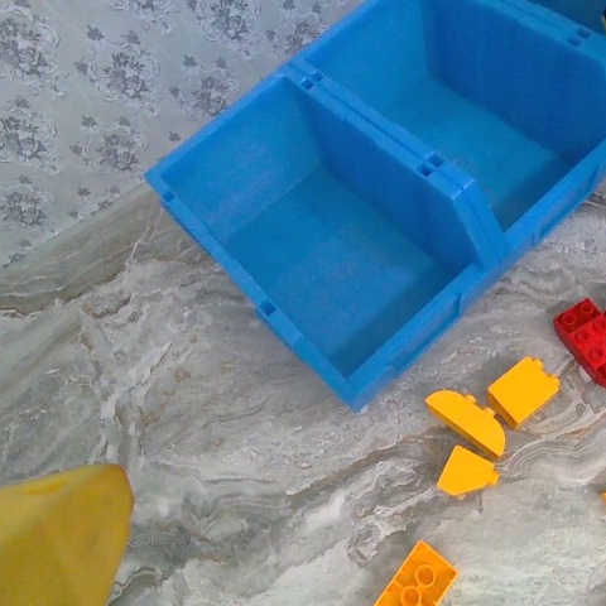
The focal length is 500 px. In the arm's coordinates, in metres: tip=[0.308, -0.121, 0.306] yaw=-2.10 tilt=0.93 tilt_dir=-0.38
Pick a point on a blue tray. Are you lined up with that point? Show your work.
Blue tray: at (371, 186)
Going straight down, the gripper lands at: (458, 536)
Gap right in the image ~ -0.050 m
Gap up in the image ~ 0.273 m
Image right, in the arm's axes = (cos(yaw), sin(yaw)) = (cos(-2.10), sin(-2.10)) = (-0.505, -0.863)
Image up, in the arm's axes = (-sin(yaw), cos(yaw)) = (0.863, -0.505)
Move = gap right * image right + gap up * image up = -0.050 * (-0.505, -0.863) + 0.273 * (0.863, -0.505) = (0.261, -0.095) m
Goal = tip + move = (0.308, -0.121) + (0.261, -0.095) = (0.569, -0.216) m
Length of the move = sqrt(0.261**2 + (-0.095)**2) = 0.278 m
Lined up (within 0.02 m)? 0.278 >= 0.02, so no
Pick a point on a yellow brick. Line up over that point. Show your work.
Yellow brick: at (527, 388)
Going straight down, the gripper lands at: (458, 536)
Gap right in the image ~ 0.057 m
Gap up in the image ~ 0.093 m
Image right, in the arm's axes = (cos(yaw), sin(yaw)) = (cos(-2.10), sin(-2.10)) = (-0.505, -0.863)
Image up, in the arm's axes = (-sin(yaw), cos(yaw)) = (0.863, -0.505)
Move = gap right * image right + gap up * image up = 0.057 * (-0.505, -0.863) + 0.093 * (0.863, -0.505) = (0.051, -0.096) m
Goal = tip + move = (0.308, -0.121) + (0.051, -0.096) = (0.359, -0.217) m
Length of the move = sqrt(0.051**2 + (-0.096)**2) = 0.109 m
Lined up before moving (within 0.02 m)? 0.109 >= 0.02, so no
